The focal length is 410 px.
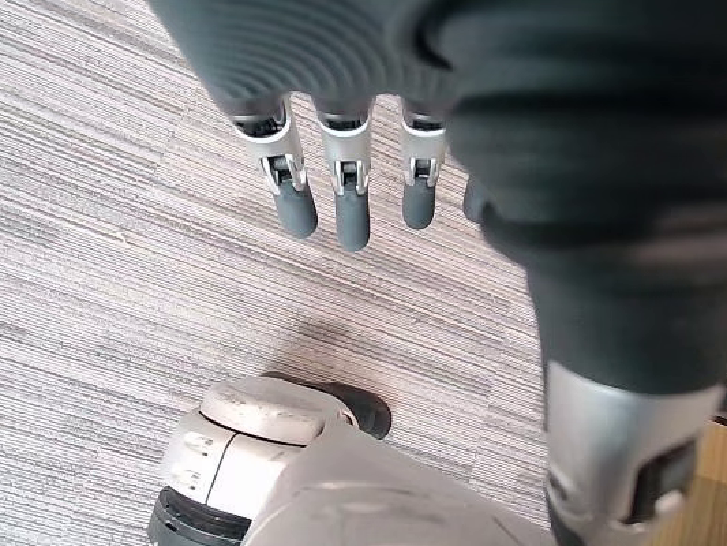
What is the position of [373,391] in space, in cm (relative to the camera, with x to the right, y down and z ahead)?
(1.3, 15.9, 54.2)

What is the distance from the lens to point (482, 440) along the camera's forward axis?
55.9 centimetres

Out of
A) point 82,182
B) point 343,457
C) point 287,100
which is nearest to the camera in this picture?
point 287,100

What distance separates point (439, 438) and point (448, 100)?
1.790 feet

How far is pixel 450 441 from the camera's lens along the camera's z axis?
55.0cm

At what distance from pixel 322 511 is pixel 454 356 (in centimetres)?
50.1

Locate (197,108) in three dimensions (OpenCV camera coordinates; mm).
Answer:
(-220, -217, 566)

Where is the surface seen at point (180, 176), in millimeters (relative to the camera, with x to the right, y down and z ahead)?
(-234, -123, 545)

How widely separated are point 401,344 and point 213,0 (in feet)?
1.71

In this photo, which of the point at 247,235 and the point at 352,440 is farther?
the point at 247,235

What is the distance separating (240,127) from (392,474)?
0.12 m

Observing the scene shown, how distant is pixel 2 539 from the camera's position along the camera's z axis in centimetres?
43.4

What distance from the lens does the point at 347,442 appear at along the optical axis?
0.19 metres

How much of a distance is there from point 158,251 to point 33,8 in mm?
348

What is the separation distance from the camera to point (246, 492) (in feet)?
0.69

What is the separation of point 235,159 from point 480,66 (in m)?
0.56

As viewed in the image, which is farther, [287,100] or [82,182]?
[82,182]

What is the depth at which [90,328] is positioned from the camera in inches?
19.31

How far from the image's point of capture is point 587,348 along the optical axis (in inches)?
2.31

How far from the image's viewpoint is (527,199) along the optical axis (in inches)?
2.18

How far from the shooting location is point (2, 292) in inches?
18.86

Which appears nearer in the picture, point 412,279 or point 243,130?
point 243,130

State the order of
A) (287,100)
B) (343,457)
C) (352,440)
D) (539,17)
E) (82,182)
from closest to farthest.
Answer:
(539,17), (287,100), (343,457), (352,440), (82,182)
